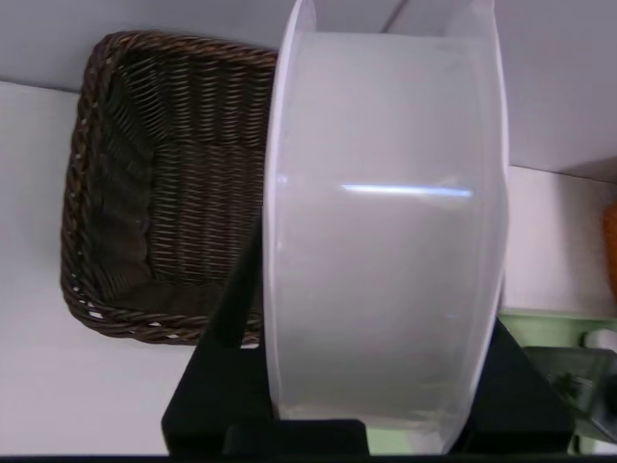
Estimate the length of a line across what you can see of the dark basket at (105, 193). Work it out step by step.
True size ≈ 20.1 cm
Edges: (146, 342), (181, 34)
Apparent size = √((181 − 146)² + (342 − 34)²) = 310 px
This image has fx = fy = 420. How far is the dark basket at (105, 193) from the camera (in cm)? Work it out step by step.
Distance = focal length × true size ÷ apparent size = 420 × 20.1 ÷ 310 = 27.2 cm
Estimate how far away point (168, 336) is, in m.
0.243
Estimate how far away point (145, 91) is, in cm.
30.1
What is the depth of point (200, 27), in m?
0.289
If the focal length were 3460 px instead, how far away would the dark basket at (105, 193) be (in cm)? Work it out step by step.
Distance = focal length × true size ÷ apparent size = 3460 × 20.1 ÷ 310 = 224.3 cm
